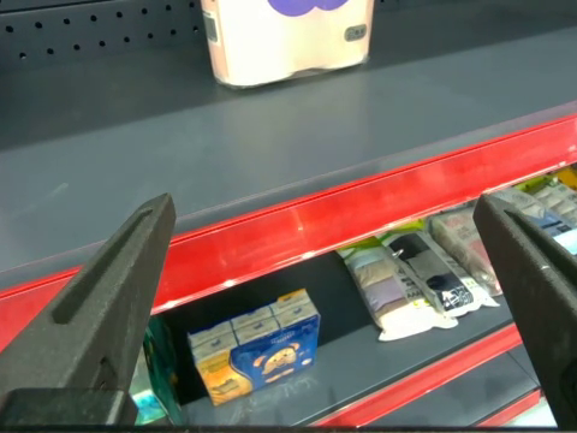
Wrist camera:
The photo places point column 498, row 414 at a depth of 83.7 cm.
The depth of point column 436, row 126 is 29.8 cm.
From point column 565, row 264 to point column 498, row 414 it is 94.1 cm.
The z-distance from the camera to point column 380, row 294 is 64.4 cm.
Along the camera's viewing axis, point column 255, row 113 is 32.5 cm out.
